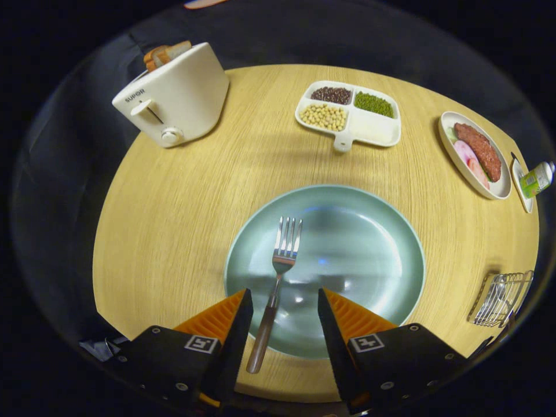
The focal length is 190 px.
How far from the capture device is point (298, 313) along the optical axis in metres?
0.177

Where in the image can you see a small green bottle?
(537,178)

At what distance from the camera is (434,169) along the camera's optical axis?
20.6 centimetres

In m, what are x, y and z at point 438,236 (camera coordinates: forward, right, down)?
(0.178, 0.207, 0.039)

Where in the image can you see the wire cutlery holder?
[502, 299]

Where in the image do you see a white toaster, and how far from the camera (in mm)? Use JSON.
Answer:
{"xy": [174, 95], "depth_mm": 172}

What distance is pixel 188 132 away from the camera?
252mm

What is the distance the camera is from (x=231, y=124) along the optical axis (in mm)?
294

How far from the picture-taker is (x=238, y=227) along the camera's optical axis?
22.7cm

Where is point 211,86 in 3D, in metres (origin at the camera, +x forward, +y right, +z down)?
(0.231, -0.110, -0.228)

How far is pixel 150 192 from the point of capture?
27.5 cm

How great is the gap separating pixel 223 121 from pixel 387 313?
0.410 m

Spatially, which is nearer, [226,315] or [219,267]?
[226,315]

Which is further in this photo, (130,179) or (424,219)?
(130,179)

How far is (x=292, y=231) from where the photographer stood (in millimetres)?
206

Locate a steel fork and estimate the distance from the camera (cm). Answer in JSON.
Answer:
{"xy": [277, 284], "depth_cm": 18.7}

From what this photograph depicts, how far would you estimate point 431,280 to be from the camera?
0.161 meters

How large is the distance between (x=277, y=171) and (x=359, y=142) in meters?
0.130

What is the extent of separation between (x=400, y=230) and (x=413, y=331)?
0.139m

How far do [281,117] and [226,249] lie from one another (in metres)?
0.248

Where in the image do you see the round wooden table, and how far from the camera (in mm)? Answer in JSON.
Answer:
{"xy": [171, 220], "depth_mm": 249}

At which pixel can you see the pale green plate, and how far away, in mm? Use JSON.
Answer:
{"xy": [368, 255], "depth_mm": 185}

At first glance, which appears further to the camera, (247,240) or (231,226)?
(231,226)
